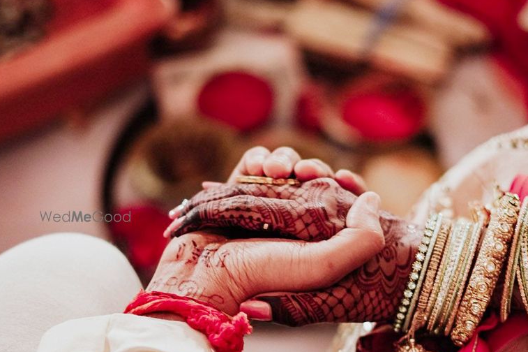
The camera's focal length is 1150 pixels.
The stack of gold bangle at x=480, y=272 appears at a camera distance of 0.549 m.
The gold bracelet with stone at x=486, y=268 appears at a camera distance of 0.548 m.
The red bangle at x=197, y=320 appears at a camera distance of 0.508 m.
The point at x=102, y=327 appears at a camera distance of 0.498 m.
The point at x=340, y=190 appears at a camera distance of 0.585 m.
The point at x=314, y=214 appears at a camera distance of 0.562 m.
